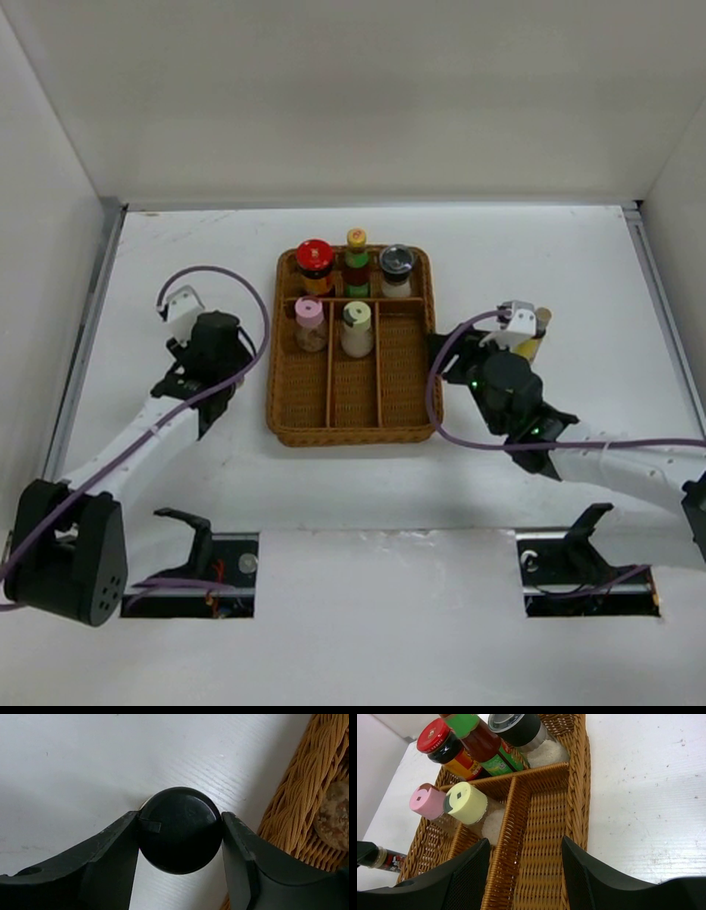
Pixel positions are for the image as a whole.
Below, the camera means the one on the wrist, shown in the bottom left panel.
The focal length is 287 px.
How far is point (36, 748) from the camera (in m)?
0.216
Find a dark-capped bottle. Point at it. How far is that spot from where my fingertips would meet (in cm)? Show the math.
Where the fingertips would meet: at (180, 818), depth ≈ 14.9 cm
Dark-capped bottle: at (180, 835), depth ≈ 13.3 cm
Ahead = object depth − fingertip depth = 13.3 − 14.9 = -1.6 cm
Right of the fingertips ≈ 0.1 cm
Down from the fingertips ≈ 0.6 cm
Straight-line distance = √(ahead² + right² + down²) = √((-1.6)² + 0.1² + 0.6²) = 1.7 cm
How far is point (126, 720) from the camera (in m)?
0.233
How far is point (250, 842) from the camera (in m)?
0.098
